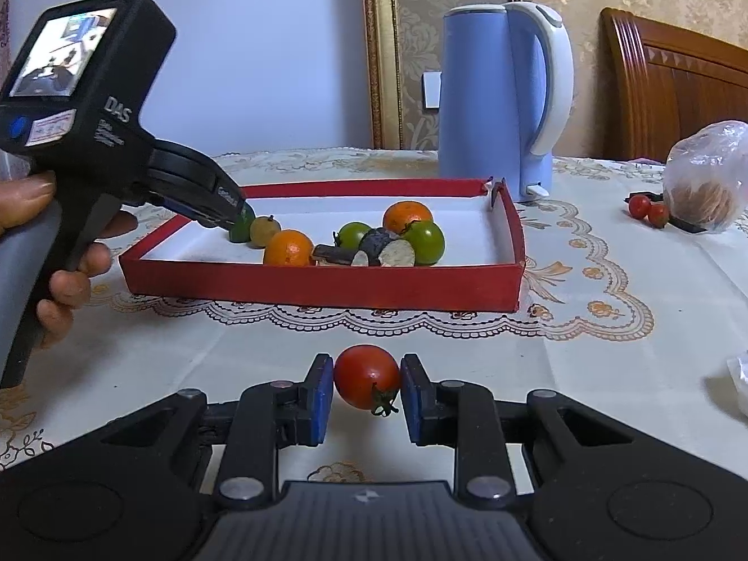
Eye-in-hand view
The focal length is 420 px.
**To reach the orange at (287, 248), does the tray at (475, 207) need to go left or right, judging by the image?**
Left.

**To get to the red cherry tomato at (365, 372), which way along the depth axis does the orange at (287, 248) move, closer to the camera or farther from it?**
Closer.

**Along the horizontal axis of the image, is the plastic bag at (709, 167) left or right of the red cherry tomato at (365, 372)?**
Right.

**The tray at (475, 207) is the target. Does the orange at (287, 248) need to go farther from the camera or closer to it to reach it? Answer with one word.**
Farther.

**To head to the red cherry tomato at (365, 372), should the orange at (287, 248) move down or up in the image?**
Down.

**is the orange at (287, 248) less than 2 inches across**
Yes.

